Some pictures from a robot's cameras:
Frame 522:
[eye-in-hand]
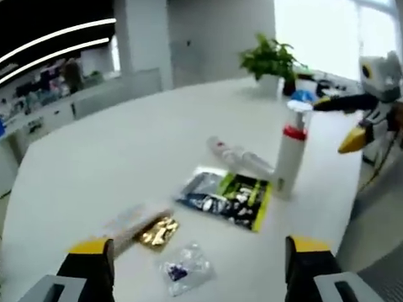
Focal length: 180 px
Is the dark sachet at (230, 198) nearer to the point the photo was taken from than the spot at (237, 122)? Yes.
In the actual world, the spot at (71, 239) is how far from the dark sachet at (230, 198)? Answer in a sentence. They're about 0.296 metres apart.
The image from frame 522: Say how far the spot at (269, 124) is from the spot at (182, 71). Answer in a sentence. They're about 3.092 metres apart.
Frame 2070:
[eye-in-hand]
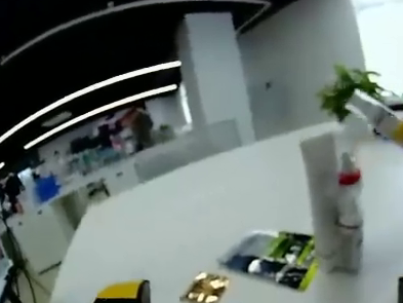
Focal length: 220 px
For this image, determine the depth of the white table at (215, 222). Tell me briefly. Somewhere near 0.483 metres.
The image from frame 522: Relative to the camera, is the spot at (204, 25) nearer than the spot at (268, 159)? No.
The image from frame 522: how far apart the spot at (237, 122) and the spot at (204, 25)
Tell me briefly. Roughly 2.710 metres.
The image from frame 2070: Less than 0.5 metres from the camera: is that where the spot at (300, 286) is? Yes.
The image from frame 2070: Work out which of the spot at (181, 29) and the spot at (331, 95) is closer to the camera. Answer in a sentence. Pretty sure it's the spot at (331, 95).
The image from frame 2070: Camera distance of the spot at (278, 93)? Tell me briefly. Around 3.076 metres.
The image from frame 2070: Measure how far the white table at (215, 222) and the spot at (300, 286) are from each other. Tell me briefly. roughly 0.277 metres
